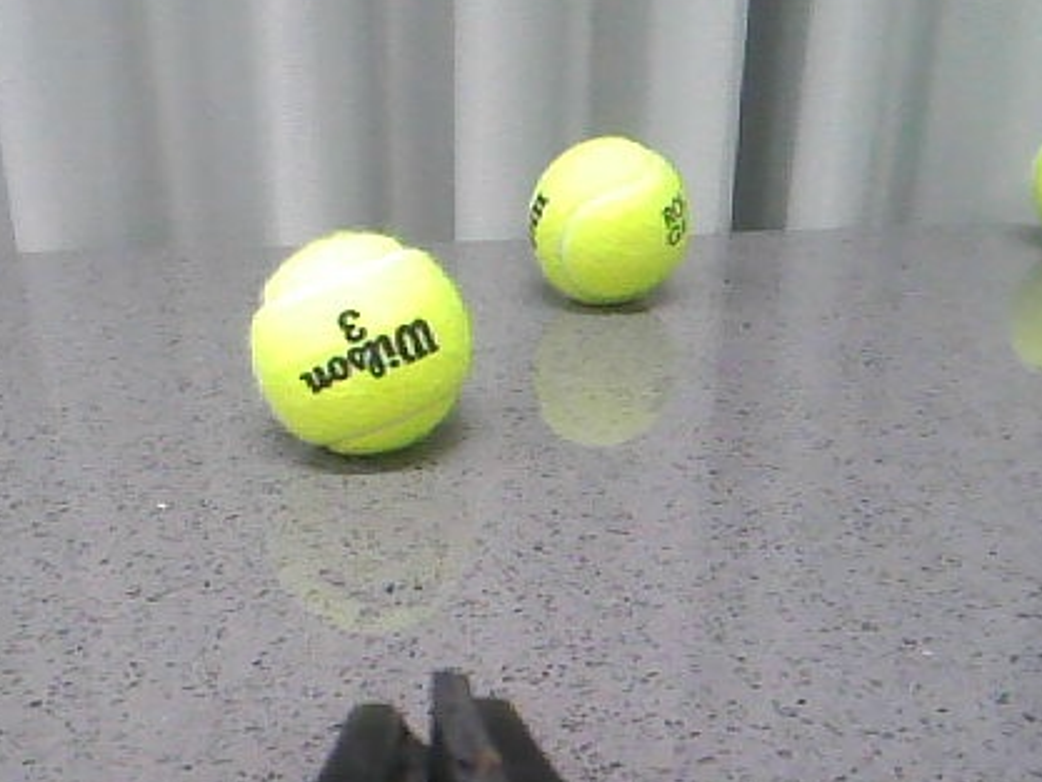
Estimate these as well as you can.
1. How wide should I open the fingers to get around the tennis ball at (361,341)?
2.6 inches
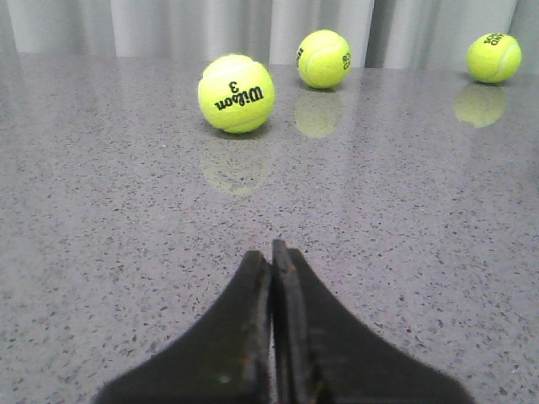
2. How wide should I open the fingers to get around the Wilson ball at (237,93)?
2.6 inches
